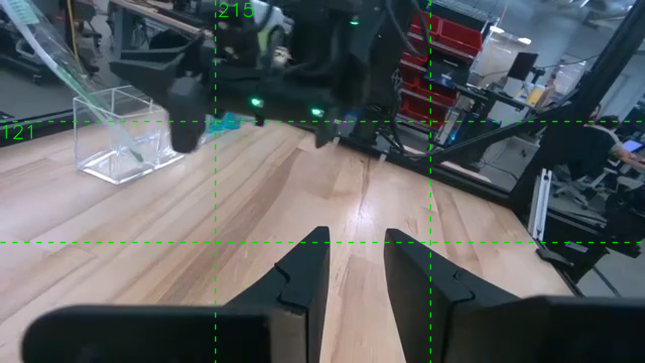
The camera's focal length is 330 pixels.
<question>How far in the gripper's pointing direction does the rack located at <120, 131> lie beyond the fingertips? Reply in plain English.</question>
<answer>Estimated 25.1 centimeters.</answer>
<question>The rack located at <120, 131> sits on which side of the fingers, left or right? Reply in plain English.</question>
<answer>That's left.</answer>
